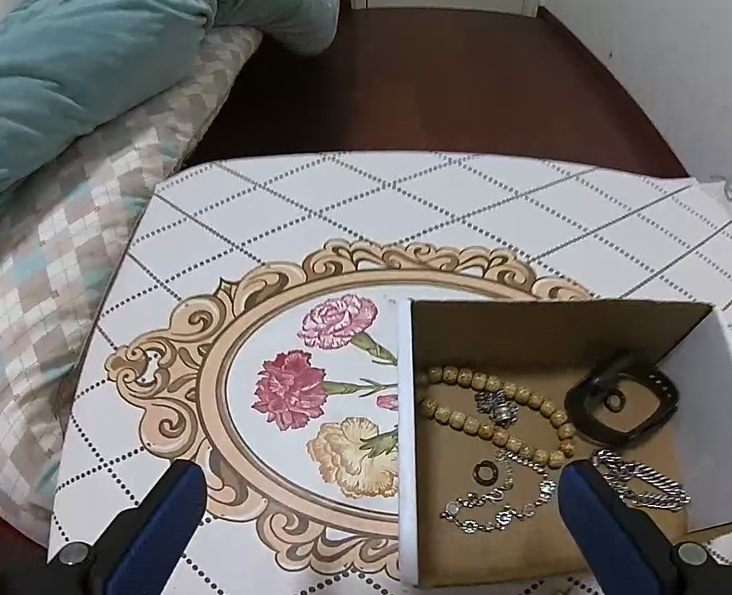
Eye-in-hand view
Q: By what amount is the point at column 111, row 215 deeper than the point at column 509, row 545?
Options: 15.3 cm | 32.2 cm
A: 15.3 cm
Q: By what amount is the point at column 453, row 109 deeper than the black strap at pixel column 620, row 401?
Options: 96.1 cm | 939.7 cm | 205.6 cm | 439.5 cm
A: 96.1 cm
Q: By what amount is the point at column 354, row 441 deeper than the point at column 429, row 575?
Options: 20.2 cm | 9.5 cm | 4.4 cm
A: 4.4 cm
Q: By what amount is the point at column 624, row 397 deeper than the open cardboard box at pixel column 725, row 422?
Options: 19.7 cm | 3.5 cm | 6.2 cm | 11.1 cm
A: 6.2 cm
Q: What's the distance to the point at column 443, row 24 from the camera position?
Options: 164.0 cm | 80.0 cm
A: 164.0 cm
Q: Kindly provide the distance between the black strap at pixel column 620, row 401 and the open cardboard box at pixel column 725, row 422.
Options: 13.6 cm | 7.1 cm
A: 7.1 cm
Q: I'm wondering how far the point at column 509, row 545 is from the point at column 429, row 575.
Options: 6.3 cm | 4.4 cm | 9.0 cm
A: 4.4 cm
